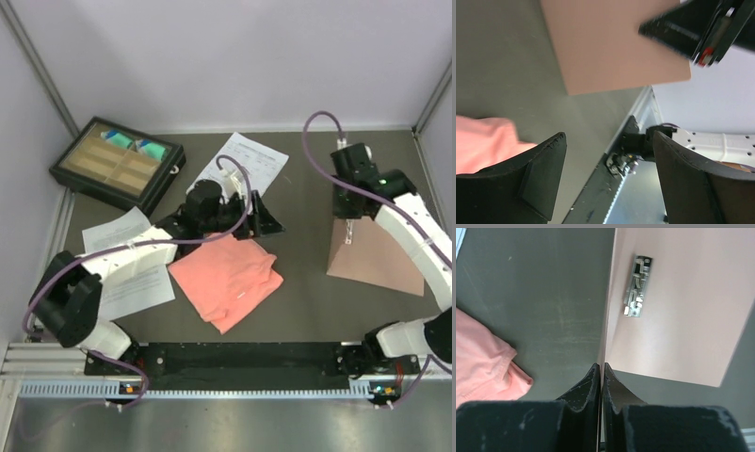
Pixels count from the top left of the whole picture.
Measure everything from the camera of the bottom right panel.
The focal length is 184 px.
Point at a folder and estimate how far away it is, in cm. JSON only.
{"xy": [675, 321], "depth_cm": 33.0}
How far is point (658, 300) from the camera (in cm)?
31.7
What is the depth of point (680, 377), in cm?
36.2
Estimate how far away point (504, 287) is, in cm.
29.7
